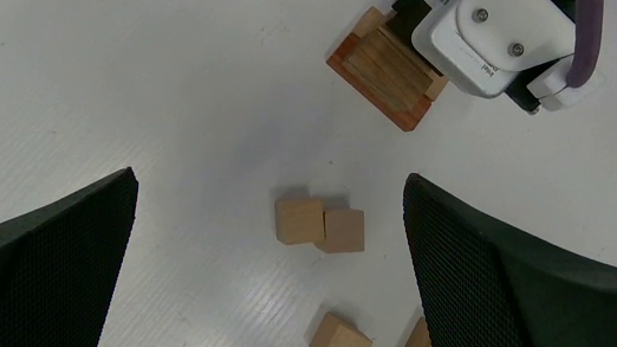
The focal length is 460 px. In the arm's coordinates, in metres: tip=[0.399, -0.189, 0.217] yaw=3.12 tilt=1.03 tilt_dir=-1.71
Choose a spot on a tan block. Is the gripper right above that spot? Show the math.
Tan block: pixel (341, 346)
Spot straight below the gripper: (226, 186)
Error right in the image ≈ 0.082 m
Error up in the image ≈ -0.111 m
Image right, in the arm's axes = (cos(yaw), sin(yaw)) = (cos(3.12), sin(3.12)) = (-1.000, 0.022)
Image up, in the arm's axes = (-sin(yaw), cos(yaw)) = (-0.022, -1.000)
Move = error right × image right + error up × image up = 0.082 × (-1.000, 0.022) + (-0.111) × (-0.022, -1.000) = (-0.080, 0.113) m
New position = tip + move = (0.399, -0.189) + (-0.080, 0.113) = (0.319, -0.076) m
Length of the move = √((-0.080)² + 0.113²) = 0.138 m
Lined up (within 0.02 m)? 0.138 ≥ 0.02, so no
